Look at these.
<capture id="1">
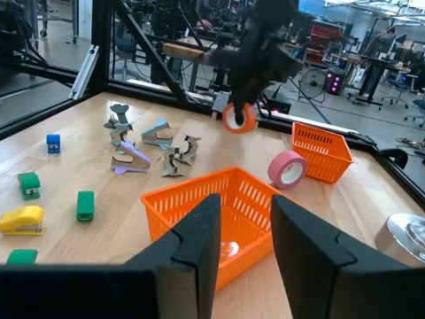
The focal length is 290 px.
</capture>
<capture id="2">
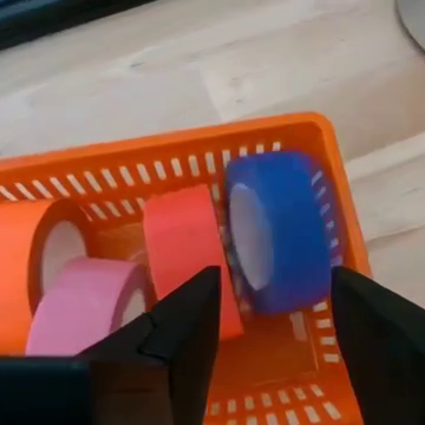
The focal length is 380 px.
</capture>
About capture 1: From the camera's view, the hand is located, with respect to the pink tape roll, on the left.
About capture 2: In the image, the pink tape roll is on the left.
